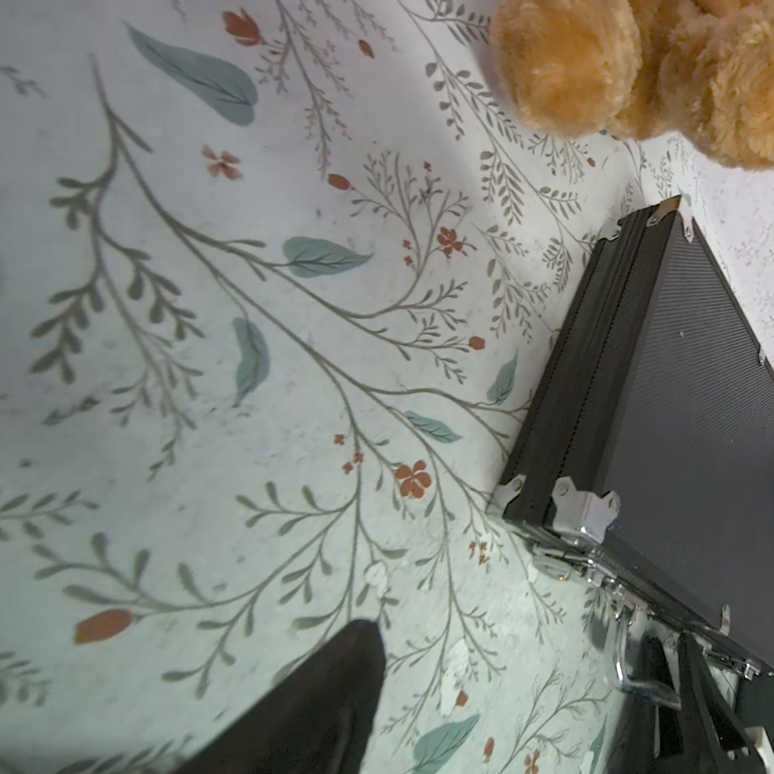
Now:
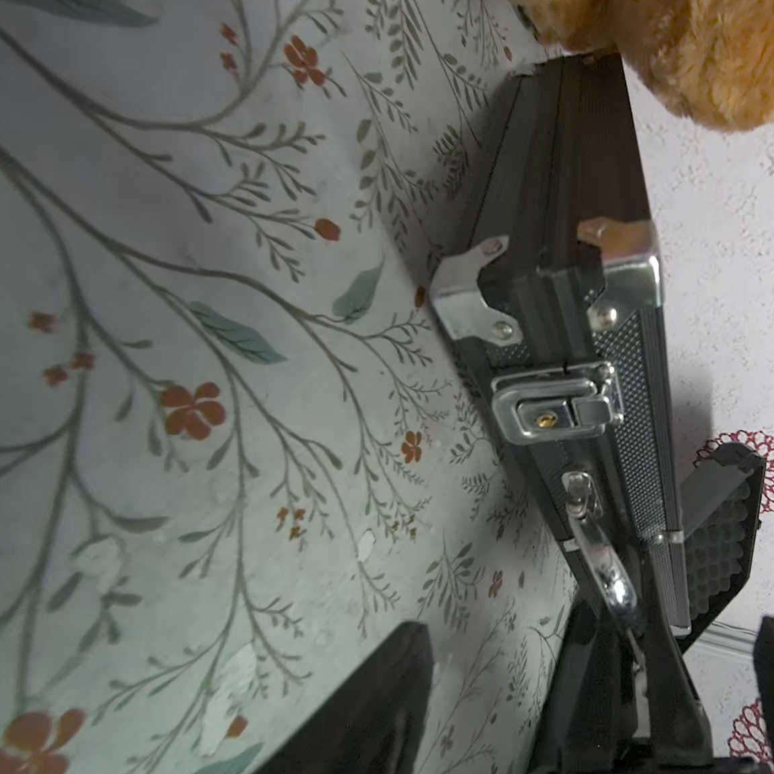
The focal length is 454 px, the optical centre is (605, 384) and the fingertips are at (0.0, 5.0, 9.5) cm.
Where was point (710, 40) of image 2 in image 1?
[735, 108]
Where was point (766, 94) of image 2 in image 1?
out of view
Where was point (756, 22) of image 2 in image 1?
[771, 81]
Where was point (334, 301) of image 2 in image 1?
[487, 390]
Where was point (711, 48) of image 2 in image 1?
[738, 113]
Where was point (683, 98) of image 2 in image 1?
[728, 157]
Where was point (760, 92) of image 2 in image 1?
out of view
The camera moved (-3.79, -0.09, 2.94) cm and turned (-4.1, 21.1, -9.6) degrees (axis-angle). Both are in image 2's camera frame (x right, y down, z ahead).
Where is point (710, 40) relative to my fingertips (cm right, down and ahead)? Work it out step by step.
Match in image 1: (735, 108)
Lens distortion: small
Corrected for the turn = (735, 108) rotated by (4.1, -21.1, 9.6) degrees = (613, 90)
Parallax in x = 613 - 710 = -97 px
Pixels from centre = 613 - 605 = 8 px
Depth = (focal length * move right - pixels from centre * move ahead) / parallax = (454 * (-3.79) - 8 * 2.94) / (-97) = (-1720.66 - 23.52) / (-97) = -1744.18 / (-97) = 18.0 cm
Right of the camera: about 4.2 cm
Down from the camera: about -12.8 cm
Offset = (right, down, depth) - fingertips = (4.2, -12.8, 18.0) - (0.0, 5.0, 9.5) = (4.2, -17.8, 8.5) cm
If I closed now, would that point be between the fingertips? no
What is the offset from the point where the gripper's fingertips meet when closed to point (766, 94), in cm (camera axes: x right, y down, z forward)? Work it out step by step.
Match in image 1: out of view, so can't triangulate
Estimated depth: about 18.0 cm
Right of the camera: about 6.4 cm
Down from the camera: about -10.8 cm
Offset = (right, down, depth) - fingertips = (6.4, -10.8, 18.0) - (0.0, 5.0, 9.5) = (6.4, -15.8, 8.5) cm
If I closed now, would that point be between the fingertips? no
